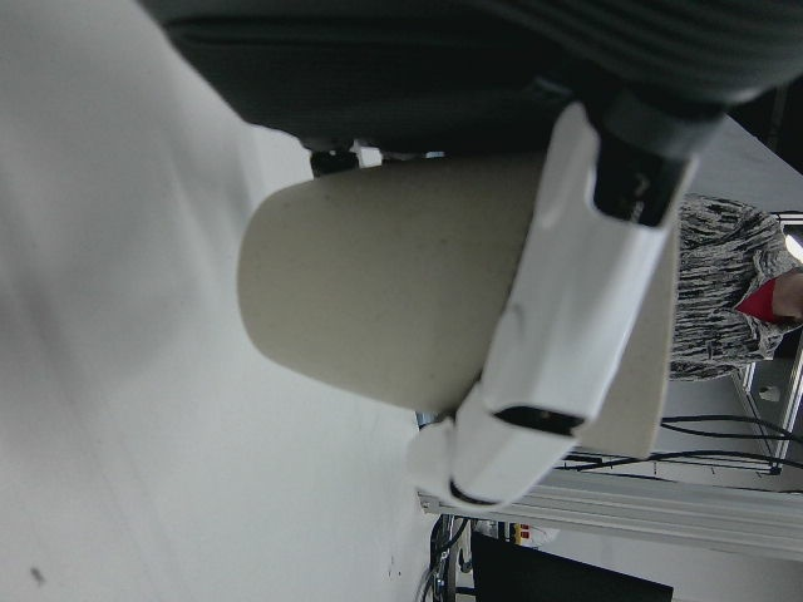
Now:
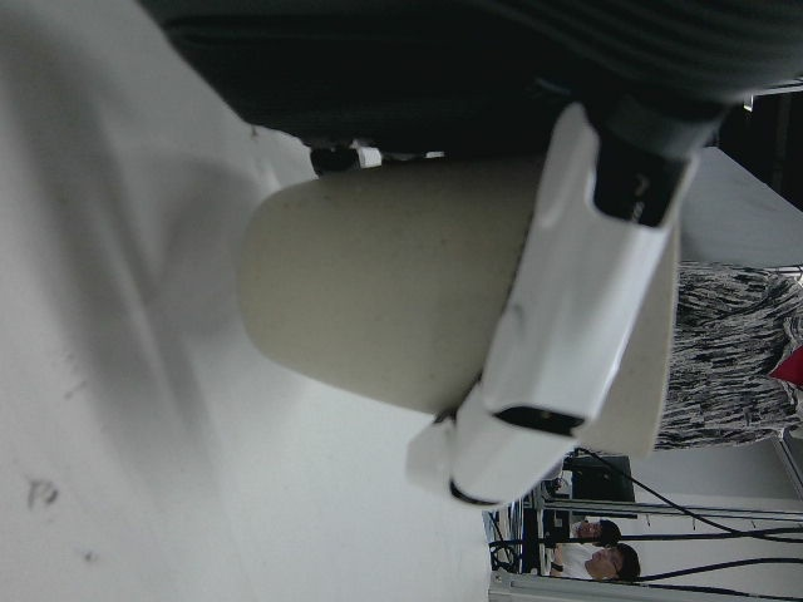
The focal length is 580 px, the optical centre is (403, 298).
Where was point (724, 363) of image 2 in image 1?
[690, 294]
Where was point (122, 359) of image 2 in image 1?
out of view
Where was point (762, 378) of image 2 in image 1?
[727, 311]
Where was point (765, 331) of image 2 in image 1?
[735, 264]
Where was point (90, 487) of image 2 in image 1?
out of view
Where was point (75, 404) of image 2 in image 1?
out of view
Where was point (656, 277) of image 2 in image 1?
on the gripper
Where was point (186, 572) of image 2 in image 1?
out of view
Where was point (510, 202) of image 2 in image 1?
moved
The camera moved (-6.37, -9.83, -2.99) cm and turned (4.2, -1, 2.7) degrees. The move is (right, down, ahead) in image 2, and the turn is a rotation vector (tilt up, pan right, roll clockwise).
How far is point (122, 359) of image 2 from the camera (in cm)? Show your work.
Match in image 1: out of view, so can't triangulate
Depth ≈ 15.3 cm
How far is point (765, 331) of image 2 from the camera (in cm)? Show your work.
Match in image 1: (735, 264)
Lens distortion: small
Without the rotation = (735, 264) rotated by (-4.2, 1, -2.7) degrees = (747, 290)
Disparity in y = 290 - 331 = -41 px
Pixels from centre = 290 - 298 = -8 px
Depth = (focal length * move down - pixels from centre * move ahead) / disparity = (580 * (-9.83) - (-8) * (-2.99)) / (-41) = (-5701.4 - 23.92) / (-41) = -5725.32 / (-41) = 139.6 cm
